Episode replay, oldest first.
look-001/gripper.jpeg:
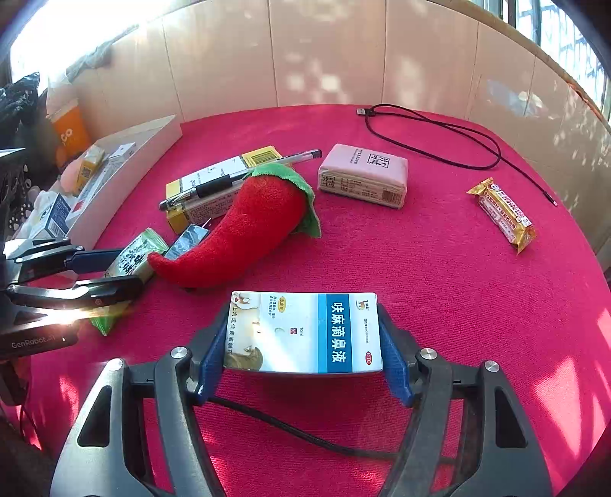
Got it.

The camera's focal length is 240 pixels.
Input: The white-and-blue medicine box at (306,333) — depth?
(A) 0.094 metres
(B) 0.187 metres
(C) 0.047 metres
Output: A
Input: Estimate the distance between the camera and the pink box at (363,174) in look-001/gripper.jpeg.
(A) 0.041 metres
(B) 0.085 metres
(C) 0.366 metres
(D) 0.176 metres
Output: D
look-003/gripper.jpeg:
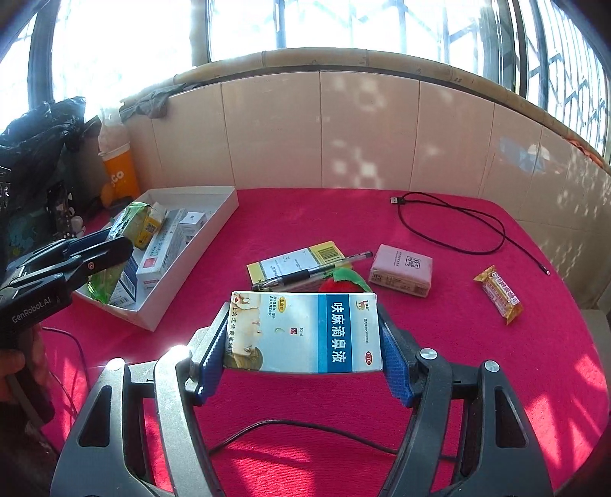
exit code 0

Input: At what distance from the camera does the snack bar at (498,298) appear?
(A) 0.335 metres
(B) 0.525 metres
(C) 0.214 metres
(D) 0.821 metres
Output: C
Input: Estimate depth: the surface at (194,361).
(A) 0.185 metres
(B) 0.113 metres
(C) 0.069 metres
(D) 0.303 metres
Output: C
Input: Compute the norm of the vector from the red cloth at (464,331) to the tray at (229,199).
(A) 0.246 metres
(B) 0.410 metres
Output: B
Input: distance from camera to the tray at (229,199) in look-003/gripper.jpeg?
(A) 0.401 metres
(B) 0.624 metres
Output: A
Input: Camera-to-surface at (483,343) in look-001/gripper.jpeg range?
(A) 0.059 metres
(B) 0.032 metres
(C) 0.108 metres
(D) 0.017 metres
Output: C
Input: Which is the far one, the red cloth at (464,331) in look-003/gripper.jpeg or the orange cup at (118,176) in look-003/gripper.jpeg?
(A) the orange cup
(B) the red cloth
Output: A
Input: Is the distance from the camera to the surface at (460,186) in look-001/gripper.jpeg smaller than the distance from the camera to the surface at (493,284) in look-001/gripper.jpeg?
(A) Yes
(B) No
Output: B
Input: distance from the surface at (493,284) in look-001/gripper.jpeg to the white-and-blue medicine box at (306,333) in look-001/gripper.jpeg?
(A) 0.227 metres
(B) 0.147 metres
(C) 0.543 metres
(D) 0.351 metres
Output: B
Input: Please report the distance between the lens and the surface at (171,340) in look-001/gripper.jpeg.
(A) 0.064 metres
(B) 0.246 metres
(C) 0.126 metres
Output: C
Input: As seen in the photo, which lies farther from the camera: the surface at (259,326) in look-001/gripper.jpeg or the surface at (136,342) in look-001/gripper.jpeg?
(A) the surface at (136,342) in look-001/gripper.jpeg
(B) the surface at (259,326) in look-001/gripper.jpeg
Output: A
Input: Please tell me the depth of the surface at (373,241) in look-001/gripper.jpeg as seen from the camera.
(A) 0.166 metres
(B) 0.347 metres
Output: A
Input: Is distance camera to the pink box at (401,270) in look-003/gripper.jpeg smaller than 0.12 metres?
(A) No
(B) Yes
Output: A
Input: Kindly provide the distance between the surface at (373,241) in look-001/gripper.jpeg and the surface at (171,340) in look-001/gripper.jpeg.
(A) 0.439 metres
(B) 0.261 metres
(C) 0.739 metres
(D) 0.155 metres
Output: D
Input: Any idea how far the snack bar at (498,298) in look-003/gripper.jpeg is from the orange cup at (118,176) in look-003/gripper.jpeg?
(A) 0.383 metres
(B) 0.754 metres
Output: B
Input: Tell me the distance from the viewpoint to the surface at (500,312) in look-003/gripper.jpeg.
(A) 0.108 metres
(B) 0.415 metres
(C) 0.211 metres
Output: C
